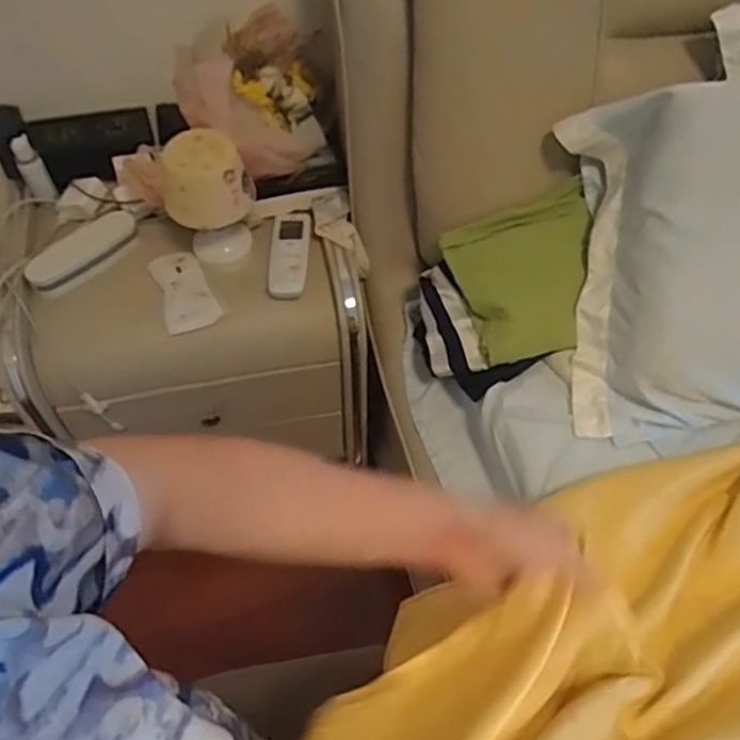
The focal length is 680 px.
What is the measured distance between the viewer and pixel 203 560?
115.4cm

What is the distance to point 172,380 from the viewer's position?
0.951m

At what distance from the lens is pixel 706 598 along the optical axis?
2.086 feet

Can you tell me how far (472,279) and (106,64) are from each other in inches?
21.25

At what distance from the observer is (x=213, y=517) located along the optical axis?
1.381 feet

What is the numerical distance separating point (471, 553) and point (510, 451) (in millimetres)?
394

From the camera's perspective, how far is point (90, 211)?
3.316 feet

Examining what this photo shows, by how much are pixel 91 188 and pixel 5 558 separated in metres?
0.841

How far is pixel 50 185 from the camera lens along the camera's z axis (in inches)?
40.47

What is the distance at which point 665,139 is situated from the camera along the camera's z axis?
74.0 cm

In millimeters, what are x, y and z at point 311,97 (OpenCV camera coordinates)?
(-88, -412, 1048)

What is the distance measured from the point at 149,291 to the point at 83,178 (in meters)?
0.217

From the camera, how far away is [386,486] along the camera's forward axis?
44.8 centimetres

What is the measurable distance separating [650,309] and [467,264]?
0.754 feet

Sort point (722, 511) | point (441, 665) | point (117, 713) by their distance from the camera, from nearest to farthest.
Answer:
point (117, 713)
point (441, 665)
point (722, 511)

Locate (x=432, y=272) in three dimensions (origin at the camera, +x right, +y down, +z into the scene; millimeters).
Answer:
(83, -128, 905)

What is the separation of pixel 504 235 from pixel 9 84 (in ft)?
2.417

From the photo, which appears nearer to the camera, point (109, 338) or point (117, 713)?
point (117, 713)

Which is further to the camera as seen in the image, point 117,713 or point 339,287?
point 339,287

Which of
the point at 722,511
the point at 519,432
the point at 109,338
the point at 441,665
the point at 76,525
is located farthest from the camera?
the point at 109,338

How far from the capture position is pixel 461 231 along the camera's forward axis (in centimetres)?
86.9

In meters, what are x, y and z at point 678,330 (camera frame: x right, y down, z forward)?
(0.342, -0.044, 0.753)

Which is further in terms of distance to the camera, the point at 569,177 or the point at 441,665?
the point at 569,177
